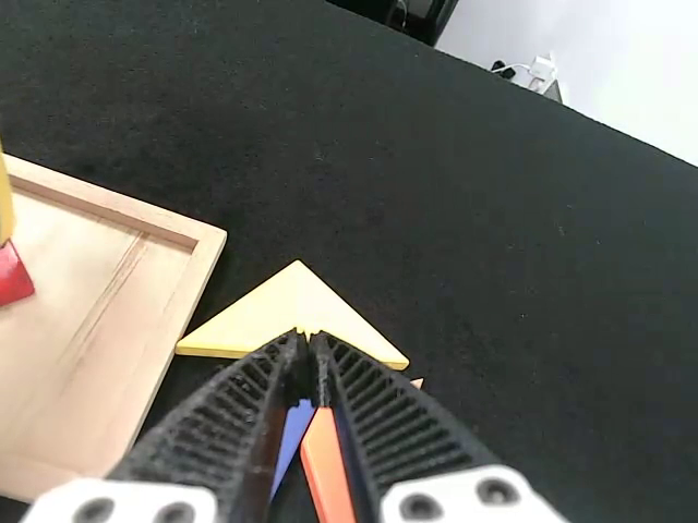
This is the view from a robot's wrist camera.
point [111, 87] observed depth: 25.5 centimeters
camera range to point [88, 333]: 18.4 centimeters
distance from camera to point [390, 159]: 28.8 centimeters
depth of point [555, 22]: 115.5 centimeters
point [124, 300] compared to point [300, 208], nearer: point [124, 300]
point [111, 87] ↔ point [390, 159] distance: 15.3 centimeters
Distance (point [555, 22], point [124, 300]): 125.3 centimeters
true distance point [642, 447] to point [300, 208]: 19.7 centimeters
